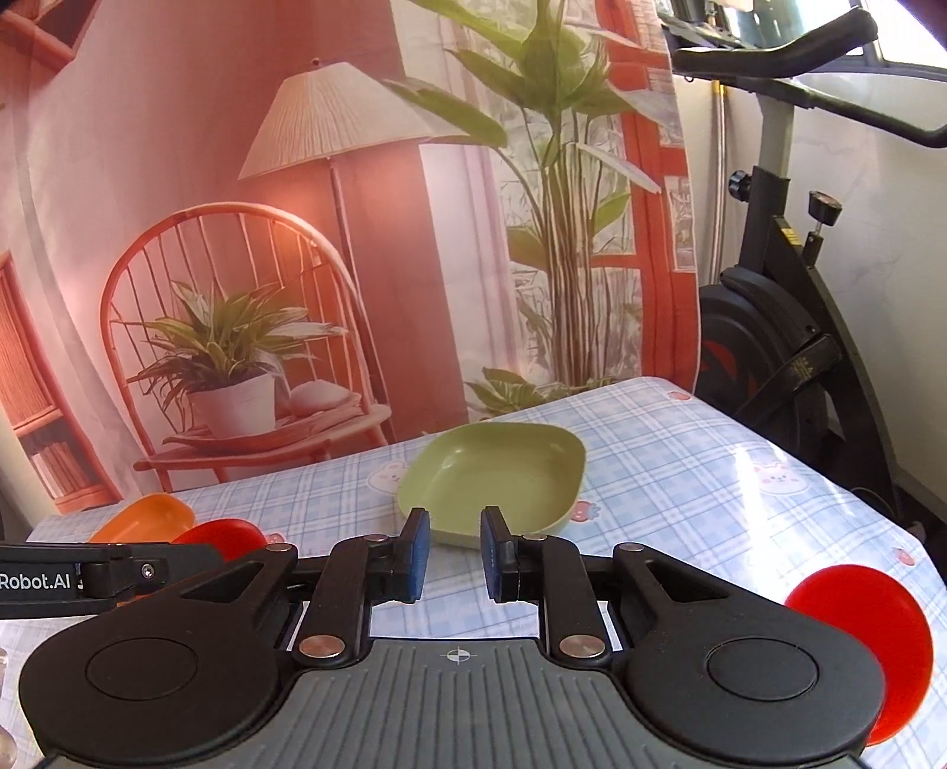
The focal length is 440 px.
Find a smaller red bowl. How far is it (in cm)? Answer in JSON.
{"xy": [235, 538], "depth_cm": 31.3}
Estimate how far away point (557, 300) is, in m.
0.605
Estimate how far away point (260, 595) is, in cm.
6.7
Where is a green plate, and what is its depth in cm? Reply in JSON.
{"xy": [521, 468], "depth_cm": 39.7}
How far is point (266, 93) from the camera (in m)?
0.402
